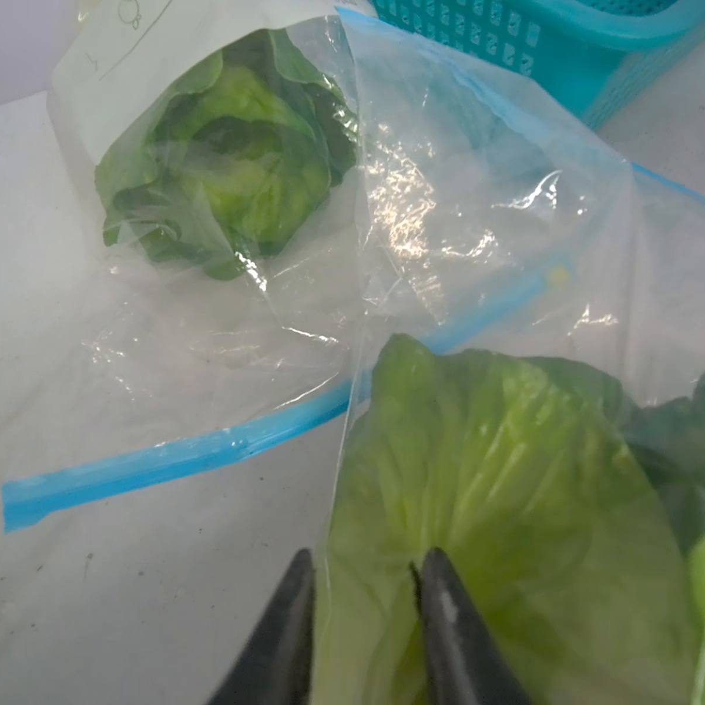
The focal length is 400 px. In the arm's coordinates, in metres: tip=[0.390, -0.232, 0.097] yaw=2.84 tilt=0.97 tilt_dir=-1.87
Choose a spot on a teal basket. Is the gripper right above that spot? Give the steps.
Teal basket: at (593, 50)
Going straight down, the gripper lands at: (379, 574)
Error right in the image ≈ 0.089 m
Error up in the image ≈ 0.174 m
Image right, in the arm's axes = (cos(yaw), sin(yaw)) = (cos(2.84), sin(2.84)) = (-0.955, 0.297)
Image up, in the arm's axes = (-sin(yaw), cos(yaw)) = (-0.297, -0.955)
Move = error right × image right + error up × image up = 0.089 × (-0.955, 0.297) + 0.174 × (-0.297, -0.955) = (-0.137, -0.140) m
Target = tip + move = (0.390, -0.232) + (-0.137, -0.140) = (0.253, -0.372) m
Distance to move = √((-0.137)² + (-0.140)²) = 0.196 m
Lined up (within 0.02 m)? 0.196 ≥ 0.02, so no
